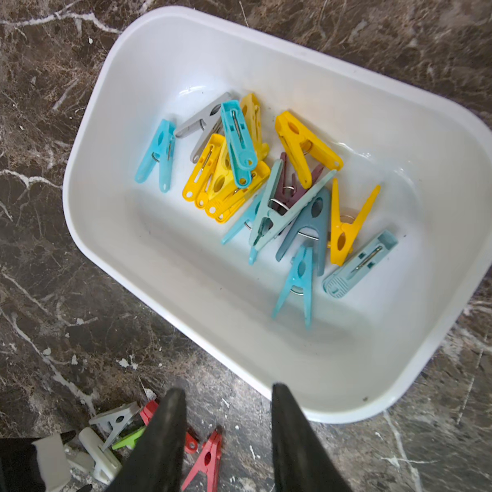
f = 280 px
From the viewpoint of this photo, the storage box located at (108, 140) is 21.2 centimeters away.
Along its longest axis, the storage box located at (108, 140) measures 24.5 centimeters.
